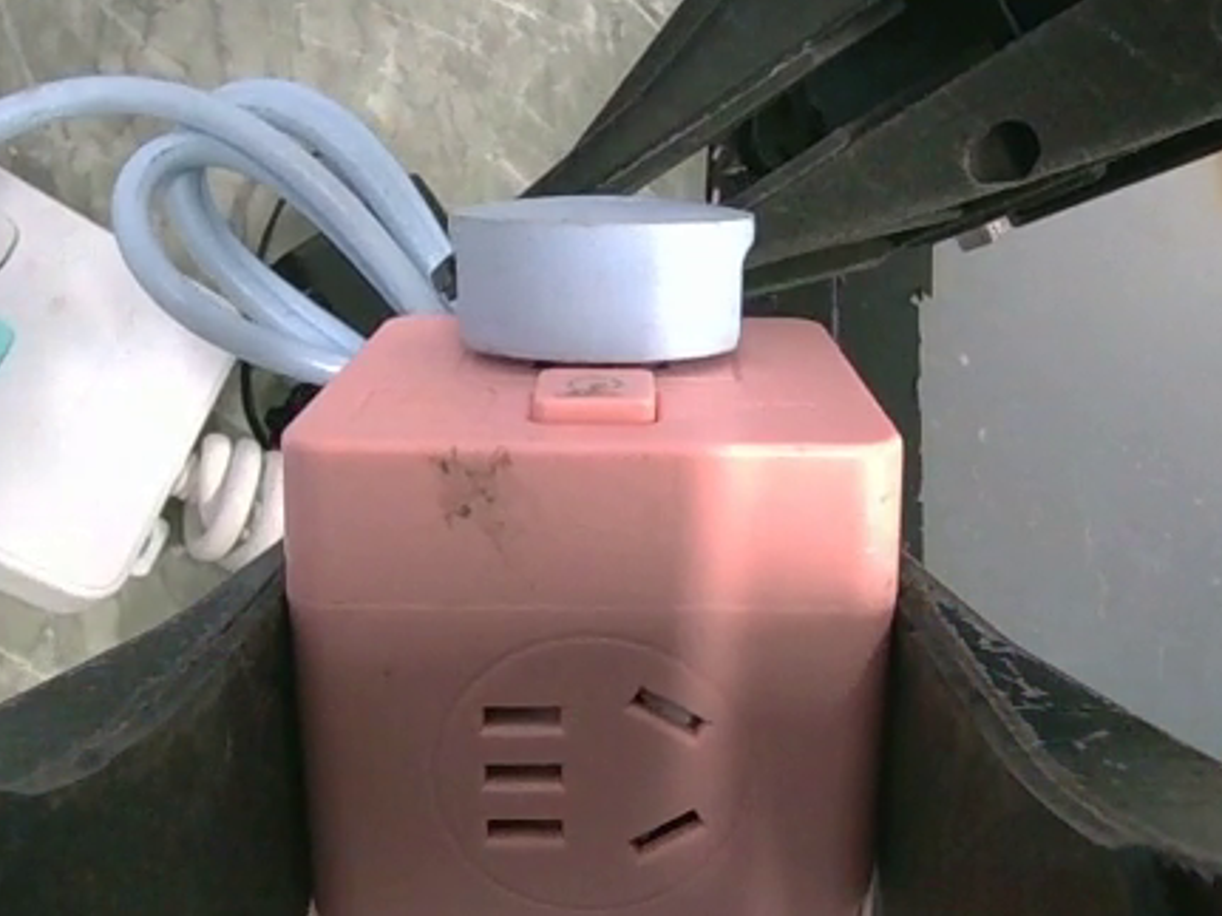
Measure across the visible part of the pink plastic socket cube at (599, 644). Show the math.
True span ≈ 5.6 cm
Edges: (297, 642), (884, 647)
Span in the image = √((884 - 297)² + (647 - 642)²) = 587 px
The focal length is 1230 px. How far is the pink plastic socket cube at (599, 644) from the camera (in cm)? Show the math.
Depth = focal length · true span / span in the image = 1230 · 5.6 / 587 = 11.7 cm
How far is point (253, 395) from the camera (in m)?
0.314
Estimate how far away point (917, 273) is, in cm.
52.3
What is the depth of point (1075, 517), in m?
0.562
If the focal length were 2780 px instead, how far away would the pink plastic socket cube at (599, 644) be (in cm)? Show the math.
Depth = focal length · true span / span in the image = 2780 · 5.6 / 587 = 26.5 cm
